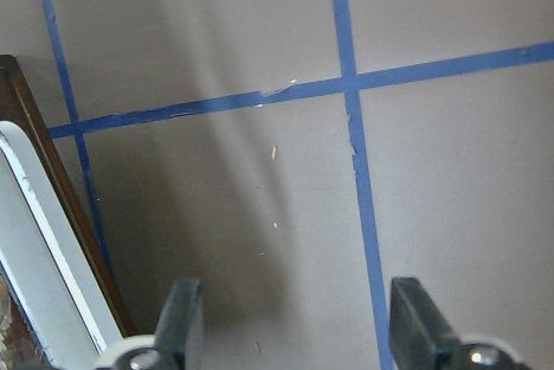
Q1. Does the handle at pixel (23, 233) lie on the left-hand or right-hand side of the gripper? Reply in plain English.
A1. Confirmed: left.

Q2. Depth to the handle at pixel (23, 233), please. Reply in plain English.
A2. Roughly 291 mm.

